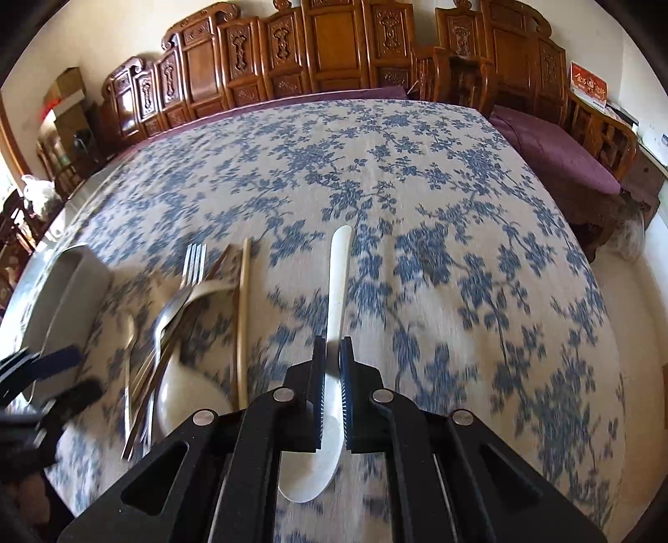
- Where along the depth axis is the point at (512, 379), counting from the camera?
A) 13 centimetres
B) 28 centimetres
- A
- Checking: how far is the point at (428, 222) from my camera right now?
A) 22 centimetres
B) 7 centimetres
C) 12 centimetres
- A
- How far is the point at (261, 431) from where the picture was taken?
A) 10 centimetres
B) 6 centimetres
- B
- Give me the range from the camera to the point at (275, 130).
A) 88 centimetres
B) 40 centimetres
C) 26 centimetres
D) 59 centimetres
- B
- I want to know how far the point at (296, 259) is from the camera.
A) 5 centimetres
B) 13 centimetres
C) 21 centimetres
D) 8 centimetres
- C
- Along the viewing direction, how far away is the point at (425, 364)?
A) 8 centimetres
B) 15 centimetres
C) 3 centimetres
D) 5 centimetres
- B
